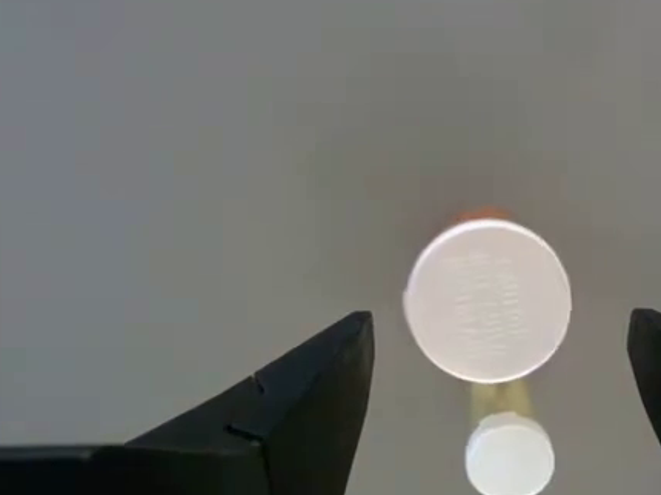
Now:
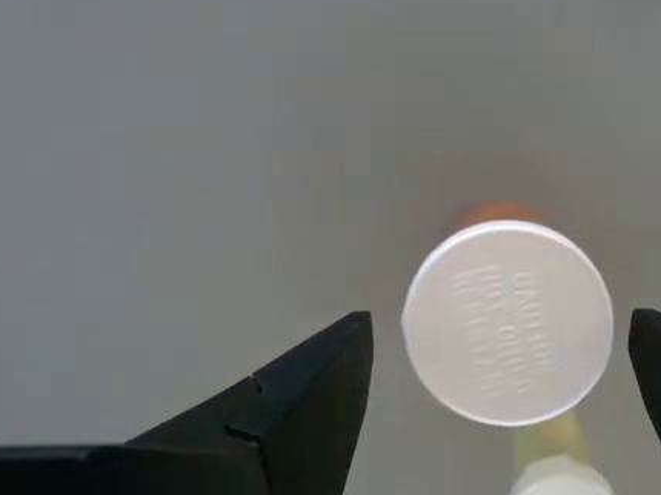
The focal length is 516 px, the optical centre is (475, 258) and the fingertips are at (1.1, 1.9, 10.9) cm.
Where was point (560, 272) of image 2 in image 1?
[531, 261]
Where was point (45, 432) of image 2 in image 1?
[52, 426]
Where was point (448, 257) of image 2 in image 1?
[441, 248]
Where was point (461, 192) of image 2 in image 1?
[451, 195]
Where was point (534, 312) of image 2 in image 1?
[511, 292]
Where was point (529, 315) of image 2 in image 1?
[507, 294]
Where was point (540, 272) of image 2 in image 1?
[516, 261]
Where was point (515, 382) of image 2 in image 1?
[492, 346]
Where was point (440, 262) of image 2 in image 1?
[436, 252]
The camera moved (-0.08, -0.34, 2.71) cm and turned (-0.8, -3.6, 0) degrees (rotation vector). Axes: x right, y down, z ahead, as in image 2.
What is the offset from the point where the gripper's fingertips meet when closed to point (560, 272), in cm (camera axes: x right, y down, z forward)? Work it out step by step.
Same point in image 1: (531, 261)
Lens distortion: small
Without the rotation = (531, 261) rotated by (0.8, 3.6, 0) degrees = (564, 254)
Disparity in y = 254 - 272 = -18 px
Pixels from centre = 254 - 258 = -4 px
Depth = (focal length × move down - pixels from centre × move ahead) / disparity = (516 × (-0.34) - (-4) × 2.71) / (-18) = (-175.44 - (-10.84)) / (-18) = -164.6 / (-18) = 9.1 cm
Right of the camera = (x - centre x) × depth / focal length = (560 - 475) × 9.1 / 516 = 1.5 cm
Down from the camera = (y - centre y) × depth / focal length = (272 - 258) × 9.1 / 516 = 0.2 cm
From the fingertips = (right, down, depth) - fingertips = (1.5, 0.2, 9.1) - (1.1, 1.9, 10.9) = (0.4, -1.7, -1.8) cm
Between the fingers? no
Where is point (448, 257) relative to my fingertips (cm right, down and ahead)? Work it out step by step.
Same point in image 1: (441, 248)
Lens distortion: too large to triangulate
Depth ≈ 9.6 cm
Right of the camera = (x - centre x) × depth / focal length = (448 - 475) × 9.6 / 516 = -0.5 cm
Down from the camera = (y - centre y) × depth / focal length = (257 - 258) × 9.6 / 516 = 0.0 cm
From the fingertips = (right, down, depth) - fingertips = (-0.5, 0.0, 9.6) - (1.1, 1.9, 10.9) = (-1.6, -1.9, -1.3) cm
Between the fingers? no
